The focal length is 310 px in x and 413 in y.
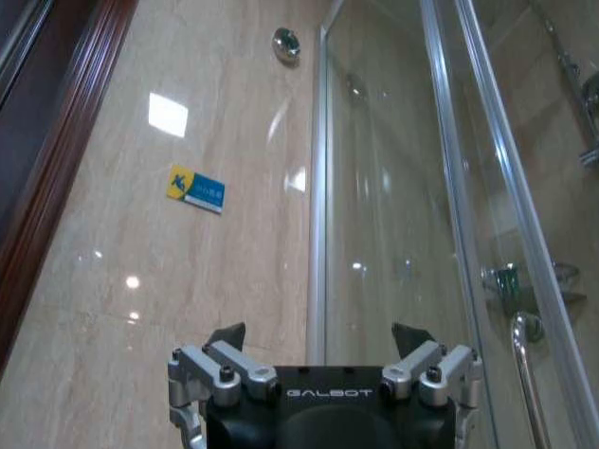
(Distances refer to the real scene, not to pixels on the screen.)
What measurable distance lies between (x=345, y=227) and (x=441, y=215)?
0.922 feet

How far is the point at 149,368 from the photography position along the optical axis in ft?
1.80

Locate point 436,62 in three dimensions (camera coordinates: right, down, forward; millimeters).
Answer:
(243, -214, 538)

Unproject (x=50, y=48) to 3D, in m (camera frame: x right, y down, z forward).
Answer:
(-0.584, -0.310, 0.734)

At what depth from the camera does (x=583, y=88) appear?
929mm

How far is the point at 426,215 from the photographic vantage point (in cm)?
52.9

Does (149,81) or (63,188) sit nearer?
(63,188)

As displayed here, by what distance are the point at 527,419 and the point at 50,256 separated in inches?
28.37

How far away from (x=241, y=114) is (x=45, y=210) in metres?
0.45

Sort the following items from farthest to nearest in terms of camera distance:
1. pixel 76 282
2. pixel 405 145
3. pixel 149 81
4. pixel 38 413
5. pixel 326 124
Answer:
pixel 326 124 → pixel 149 81 → pixel 405 145 → pixel 76 282 → pixel 38 413

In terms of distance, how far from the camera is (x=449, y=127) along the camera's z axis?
0.49 m

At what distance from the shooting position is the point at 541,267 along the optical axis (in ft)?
1.20

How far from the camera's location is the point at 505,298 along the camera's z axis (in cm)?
38.0

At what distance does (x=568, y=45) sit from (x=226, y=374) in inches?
52.76

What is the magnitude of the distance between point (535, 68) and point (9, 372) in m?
1.54

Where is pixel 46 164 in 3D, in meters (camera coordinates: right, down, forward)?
(-0.455, -0.081, 0.561)

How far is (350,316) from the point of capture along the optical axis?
0.65 metres

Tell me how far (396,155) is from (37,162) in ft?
2.26

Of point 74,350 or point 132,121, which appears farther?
point 132,121

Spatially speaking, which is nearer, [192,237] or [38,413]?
[38,413]

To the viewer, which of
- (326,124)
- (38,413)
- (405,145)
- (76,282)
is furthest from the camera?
(326,124)

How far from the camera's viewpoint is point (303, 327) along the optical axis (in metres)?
0.71

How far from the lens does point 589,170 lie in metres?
0.91
